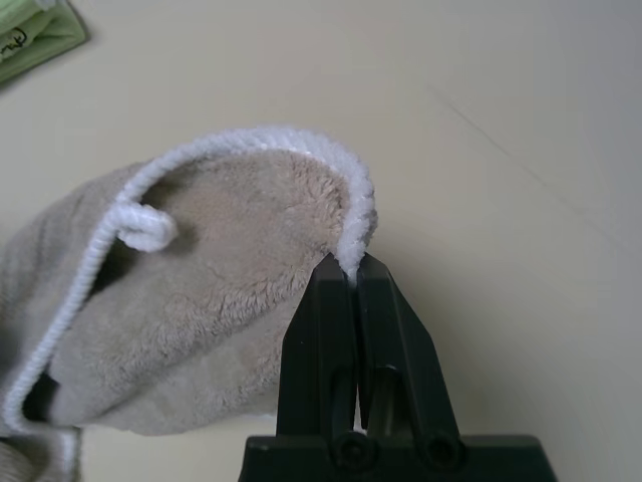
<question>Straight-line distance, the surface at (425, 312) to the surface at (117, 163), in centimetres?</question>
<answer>24.8 centimetres</answer>
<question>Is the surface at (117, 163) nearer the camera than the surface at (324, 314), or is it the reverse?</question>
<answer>the surface at (324, 314)</answer>
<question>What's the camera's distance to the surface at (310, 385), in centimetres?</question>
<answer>7.9 centimetres</answer>
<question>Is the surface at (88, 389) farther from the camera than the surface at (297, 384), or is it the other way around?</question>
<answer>the surface at (88, 389)</answer>
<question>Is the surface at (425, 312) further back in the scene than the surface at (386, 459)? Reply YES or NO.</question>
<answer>YES</answer>
